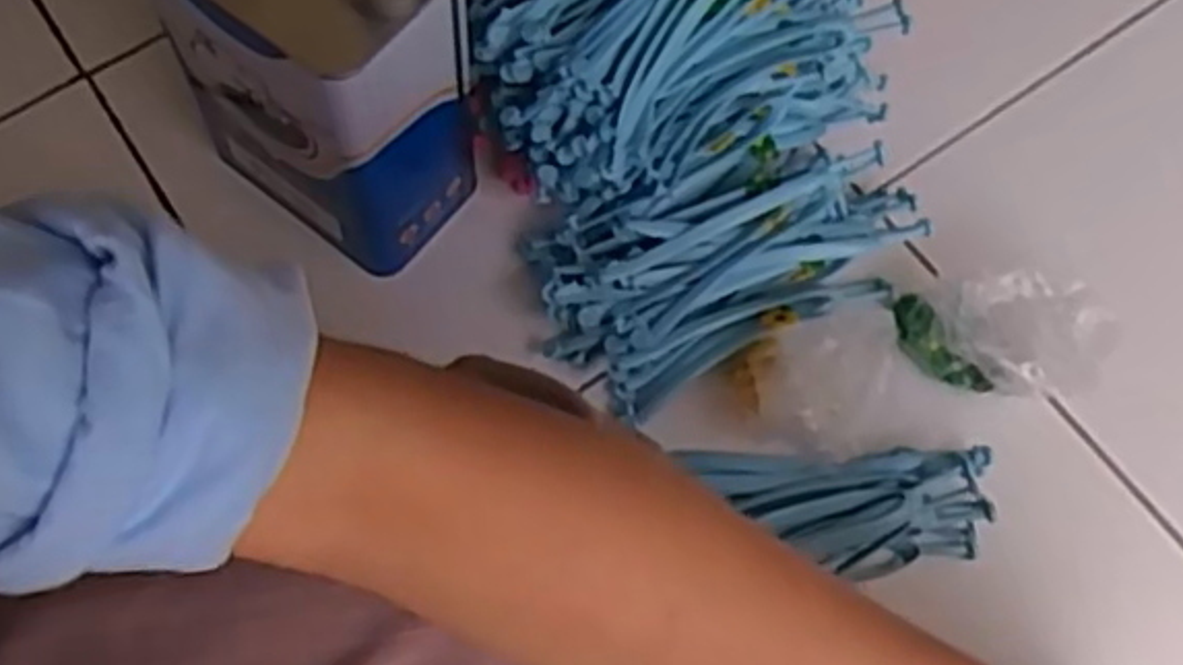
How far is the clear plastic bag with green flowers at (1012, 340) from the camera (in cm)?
73.2
